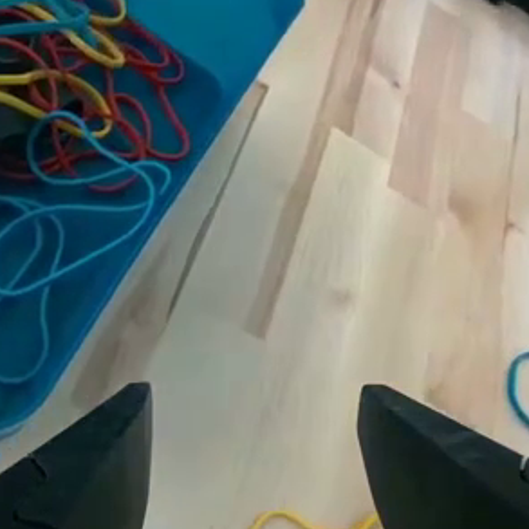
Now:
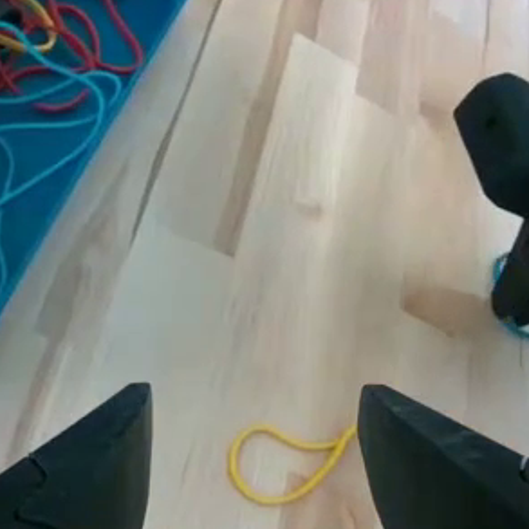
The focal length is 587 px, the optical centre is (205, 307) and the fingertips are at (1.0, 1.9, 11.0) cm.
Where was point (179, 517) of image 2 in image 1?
out of view
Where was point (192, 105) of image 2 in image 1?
[231, 193]
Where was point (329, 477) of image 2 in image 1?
out of view
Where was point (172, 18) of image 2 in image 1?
[228, 111]
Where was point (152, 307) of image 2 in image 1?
[183, 385]
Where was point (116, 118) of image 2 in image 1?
[172, 204]
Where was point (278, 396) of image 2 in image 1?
[300, 480]
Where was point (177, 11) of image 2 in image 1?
[234, 104]
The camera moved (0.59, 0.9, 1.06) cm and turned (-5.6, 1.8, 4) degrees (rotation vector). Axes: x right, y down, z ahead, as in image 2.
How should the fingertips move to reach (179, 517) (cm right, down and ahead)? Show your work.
Same point in image 1: out of view, so can't triangulate
Depth ~ 20.9 cm
Right of the camera = (x - centre x) * depth / focal length = (179 - 205) * 20.9 / 587 = -0.9 cm
Down from the camera = (y - centre y) * depth / focal length = (517 - 307) * 20.9 / 587 = 7.5 cm
Offset = (right, down, depth) - fingertips = (-0.9, 7.5, 20.9) - (1.0, 1.9, 11.0) = (-1.9, 5.6, 9.9) cm
Between the fingers? no
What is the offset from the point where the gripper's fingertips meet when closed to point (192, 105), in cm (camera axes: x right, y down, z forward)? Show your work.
Same point in image 1: (231, 193)
Lens distortion: small
Corrected for the turn = (231, 193) rotated by (5.6, -1.8, -4) degrees = (203, 131)
Parallax in y = 131 - 105 = 26 px
Pixels from centre = 131 - 307 = -176 px
Depth = (focal length * move down - pixels from centre * move ahead) / parallax = (587 * 0.9 - (-176) * 1.06) / 26 = (528.3 - (-186.56)) / 26 = 714.86 / 26 = 27.5 cm
Right of the camera = (x - centre x) * depth / focal length = (192 - 205) * 27.5 / 587 = -0.6 cm
Down from the camera = (y - centre y) * depth / focal length = (105 - 307) * 27.5 / 587 = -9.5 cm
Offset = (right, down, depth) - fingertips = (-0.6, -9.5, 27.5) - (1.0, 1.9, 11.0) = (-1.6, -11.4, 16.5) cm
Between the fingers? no
